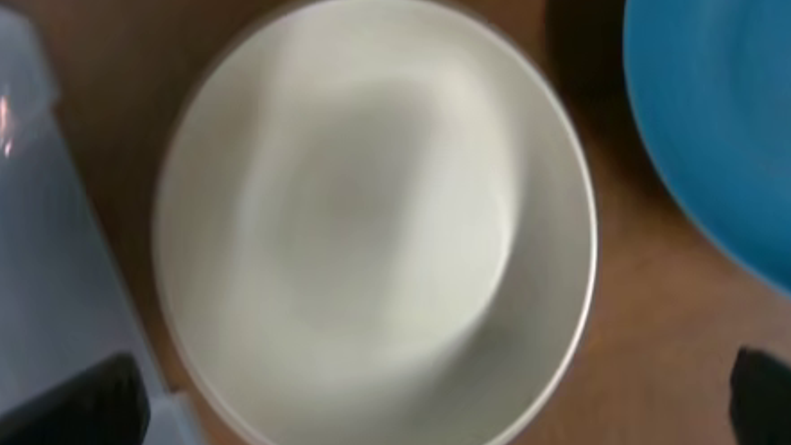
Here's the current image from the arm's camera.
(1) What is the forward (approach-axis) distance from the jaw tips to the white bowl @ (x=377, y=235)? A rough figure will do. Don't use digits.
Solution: eighteen centimetres
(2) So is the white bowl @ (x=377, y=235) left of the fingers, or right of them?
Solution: left
